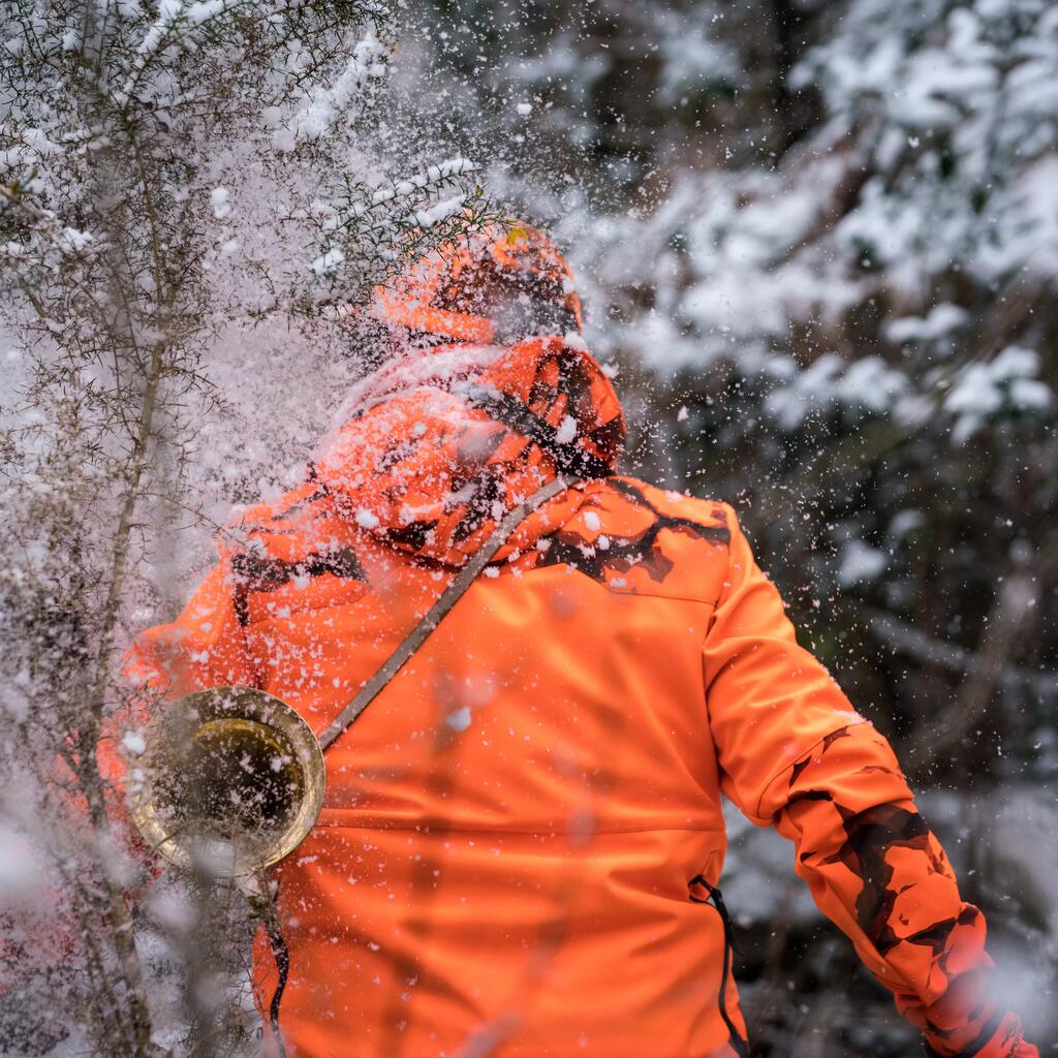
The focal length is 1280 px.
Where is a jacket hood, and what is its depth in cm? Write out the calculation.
Location: (469, 442)
Edges: (327, 489), (615, 394)
Apparent span = sqrt((615 - 327)^2 + (489 - 394)^2) = 303 px
Real span ≈ 25.4 cm
Depth = focal length * real span / apparent span = 1280 * 25.4 / 303 = 107.3 cm
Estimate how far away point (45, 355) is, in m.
0.876
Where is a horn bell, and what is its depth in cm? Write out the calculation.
Location: (227, 782)
Edges: (141, 831), (312, 734)
Apparent span = sqrt((312 - 141)^2 + (831 - 734)^2) = 197 px
Real span ≈ 13.5 cm
Depth = focal length * real span / apparent span = 1280 * 13.5 / 197 = 87.7 cm
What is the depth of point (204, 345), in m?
0.907
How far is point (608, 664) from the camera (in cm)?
108.3
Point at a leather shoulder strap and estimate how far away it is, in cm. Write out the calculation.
Location: (441, 608)
Edges: (320, 747), (560, 474)
Apparent span = sqrt((560 - 320)^2 + (747 - 474)^2) = 363 px
Real span ≈ 30.1 cm
Depth = focal length * real span / apparent span = 1280 * 30.1 / 363 = 106.1 cm
